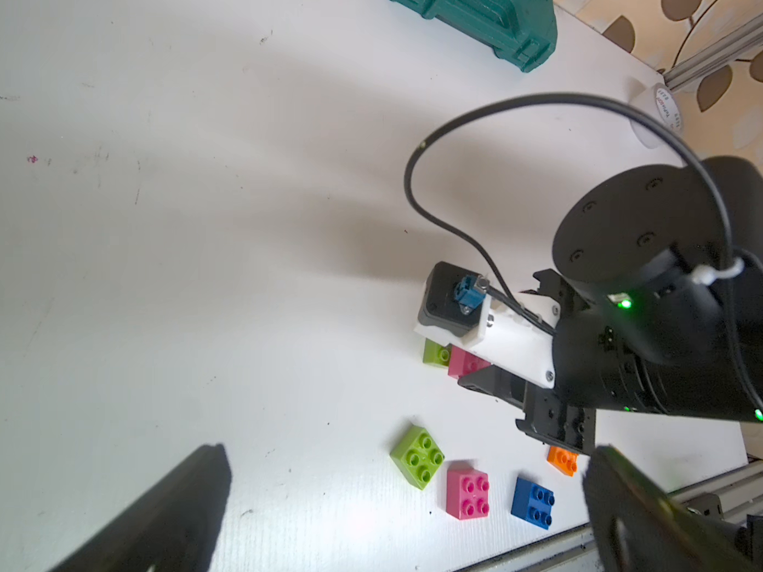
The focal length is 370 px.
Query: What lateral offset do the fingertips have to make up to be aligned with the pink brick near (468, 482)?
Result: Right by 0.055 meters
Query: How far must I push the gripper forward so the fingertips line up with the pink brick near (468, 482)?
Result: Approx. 0.134 meters
